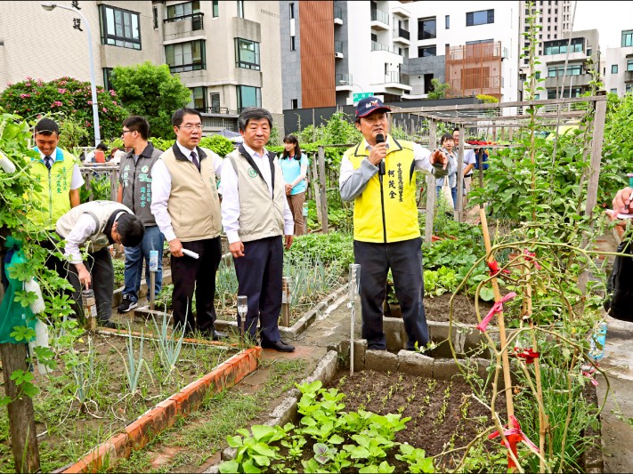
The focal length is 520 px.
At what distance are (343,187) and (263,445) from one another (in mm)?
2029

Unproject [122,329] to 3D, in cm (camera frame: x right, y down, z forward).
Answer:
(-166, 79, 448)

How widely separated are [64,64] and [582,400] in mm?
24193

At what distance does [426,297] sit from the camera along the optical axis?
5618mm

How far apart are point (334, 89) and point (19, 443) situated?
1350 inches

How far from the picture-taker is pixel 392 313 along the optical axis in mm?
5183

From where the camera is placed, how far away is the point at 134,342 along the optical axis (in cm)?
408

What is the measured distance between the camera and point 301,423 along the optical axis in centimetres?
300

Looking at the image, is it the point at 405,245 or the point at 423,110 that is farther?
the point at 423,110

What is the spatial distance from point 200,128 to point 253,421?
2536 millimetres

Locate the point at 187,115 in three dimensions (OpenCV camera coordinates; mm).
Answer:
(-1072, -1012, 4343)

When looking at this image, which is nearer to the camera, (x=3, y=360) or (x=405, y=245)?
(x=3, y=360)

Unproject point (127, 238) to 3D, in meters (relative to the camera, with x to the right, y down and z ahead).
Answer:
(-1.49, 0.01, 4.14)

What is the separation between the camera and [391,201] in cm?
389

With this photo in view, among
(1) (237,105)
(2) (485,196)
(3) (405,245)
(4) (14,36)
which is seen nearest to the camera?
(3) (405,245)

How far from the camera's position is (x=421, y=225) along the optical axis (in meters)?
8.61

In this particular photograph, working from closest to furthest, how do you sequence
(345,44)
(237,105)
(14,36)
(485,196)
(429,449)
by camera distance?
1. (429,449)
2. (485,196)
3. (14,36)
4. (237,105)
5. (345,44)

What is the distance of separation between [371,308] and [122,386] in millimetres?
1888

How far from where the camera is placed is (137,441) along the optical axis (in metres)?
2.76

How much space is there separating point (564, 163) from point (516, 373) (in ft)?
9.79

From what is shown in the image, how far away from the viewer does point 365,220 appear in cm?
396

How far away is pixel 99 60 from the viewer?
83.1ft

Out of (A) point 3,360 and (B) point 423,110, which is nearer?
(A) point 3,360
